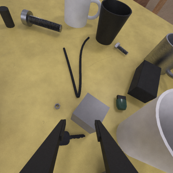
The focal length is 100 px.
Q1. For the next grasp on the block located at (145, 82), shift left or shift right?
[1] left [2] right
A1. 2

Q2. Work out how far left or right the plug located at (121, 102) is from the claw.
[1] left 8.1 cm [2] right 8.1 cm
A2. 2

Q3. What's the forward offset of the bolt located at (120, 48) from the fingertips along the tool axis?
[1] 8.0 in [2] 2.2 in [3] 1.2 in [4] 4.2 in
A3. 1

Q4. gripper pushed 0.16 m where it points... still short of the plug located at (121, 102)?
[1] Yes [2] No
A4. 2

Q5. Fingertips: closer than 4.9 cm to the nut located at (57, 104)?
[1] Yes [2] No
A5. 2

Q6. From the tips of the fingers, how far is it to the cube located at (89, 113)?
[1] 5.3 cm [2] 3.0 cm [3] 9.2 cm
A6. 2

